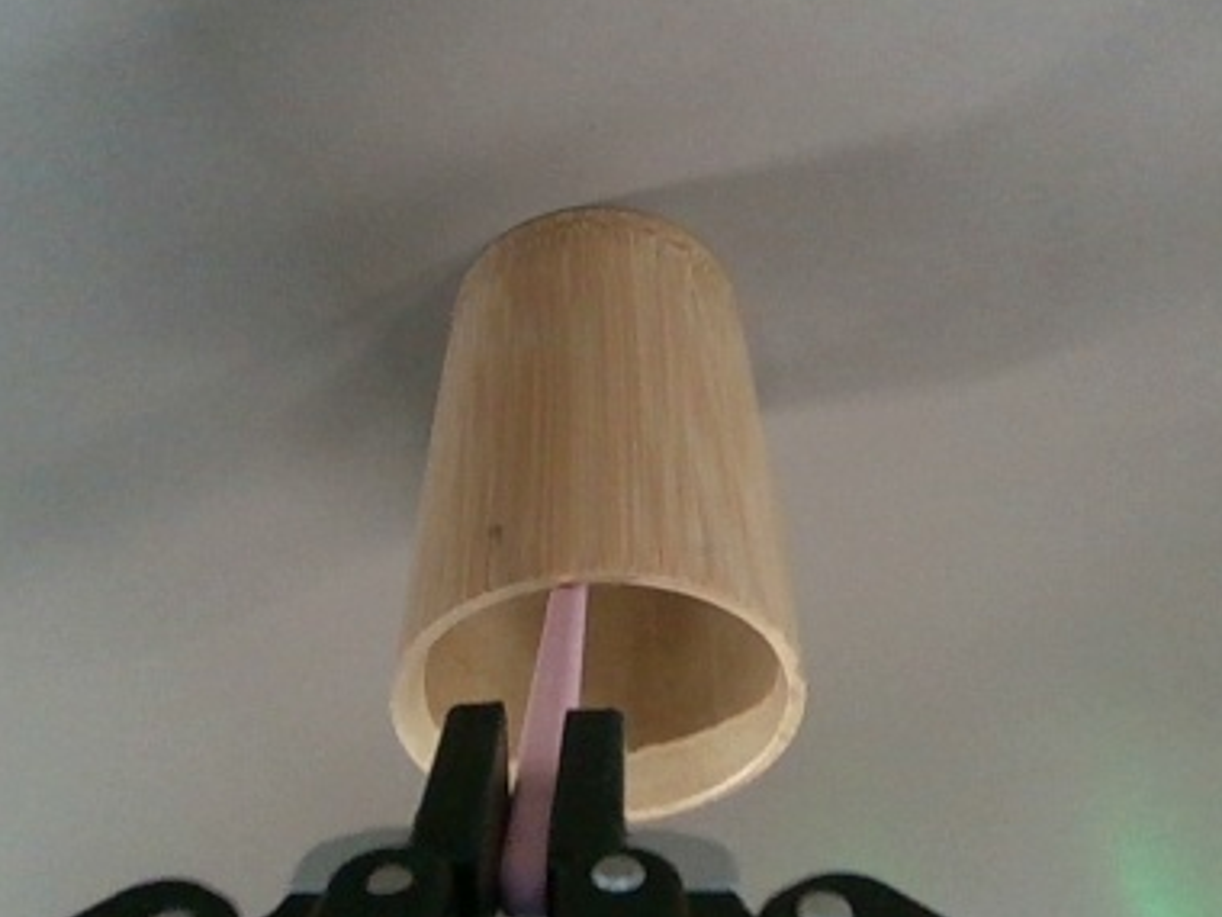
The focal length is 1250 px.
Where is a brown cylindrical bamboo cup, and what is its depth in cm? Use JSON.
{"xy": [596, 519], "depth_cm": 24.5}
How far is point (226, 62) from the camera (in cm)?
30.2
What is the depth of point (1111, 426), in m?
0.375
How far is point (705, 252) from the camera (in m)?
0.335
